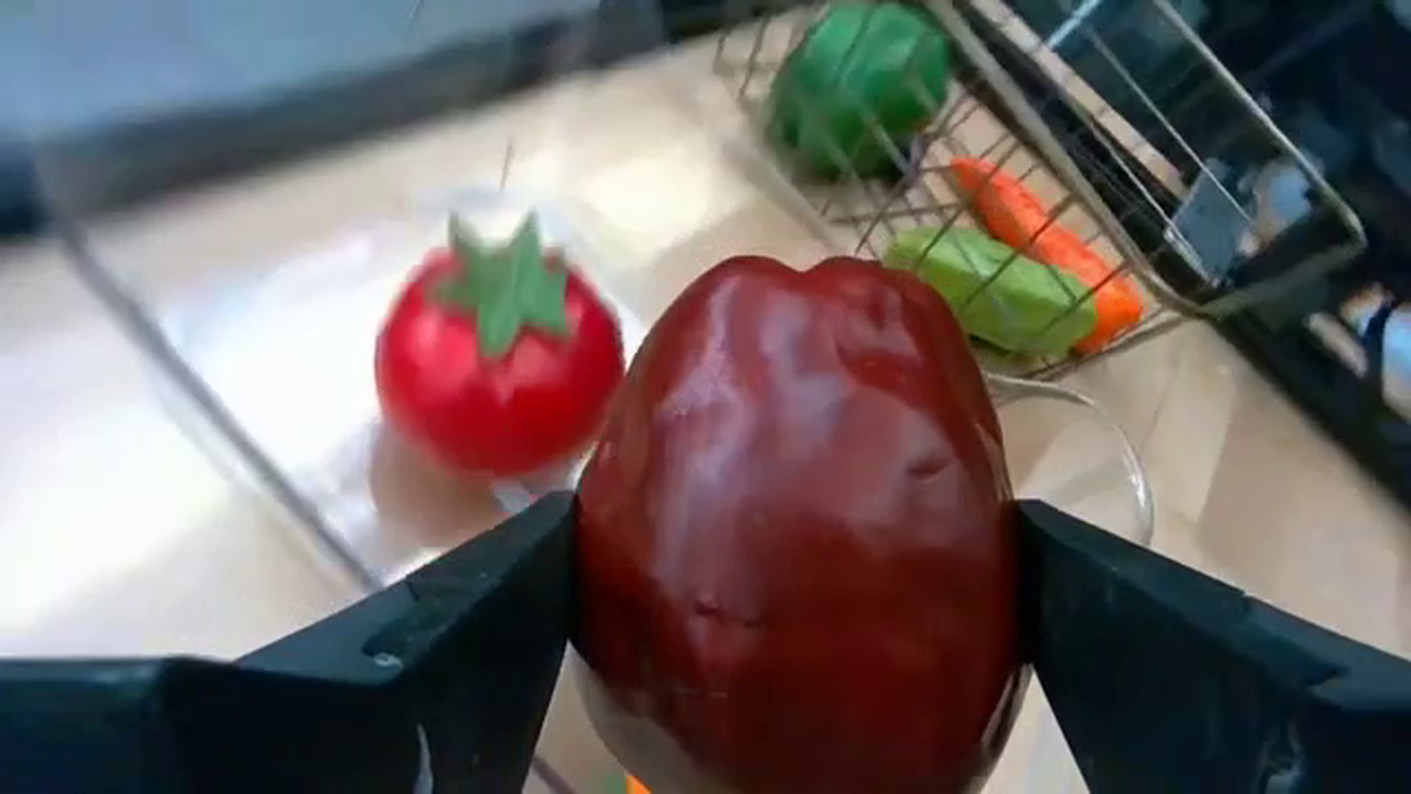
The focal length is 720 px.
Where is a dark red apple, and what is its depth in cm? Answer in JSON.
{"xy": [794, 519], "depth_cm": 8.2}
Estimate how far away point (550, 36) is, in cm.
32.5
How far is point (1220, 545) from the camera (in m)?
0.388
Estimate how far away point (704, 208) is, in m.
0.337
